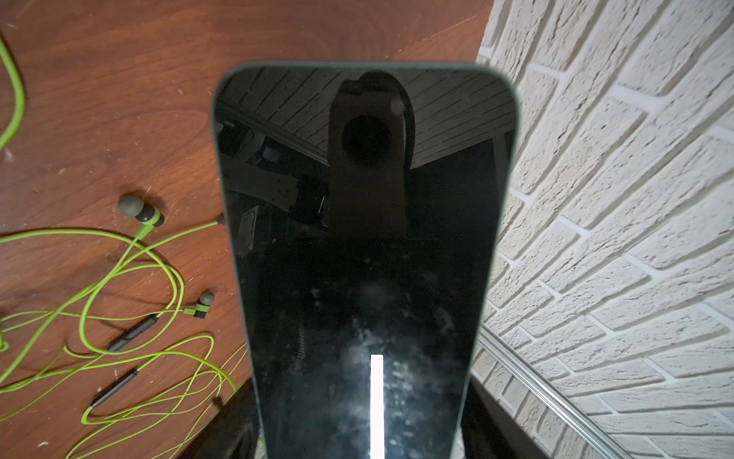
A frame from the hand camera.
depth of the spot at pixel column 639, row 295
392 millimeters.
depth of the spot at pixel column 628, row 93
287 millimeters.
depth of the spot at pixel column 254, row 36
161 millimeters.
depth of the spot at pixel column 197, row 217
203 millimeters.
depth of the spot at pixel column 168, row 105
149 millimeters.
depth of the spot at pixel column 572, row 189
378 millimeters.
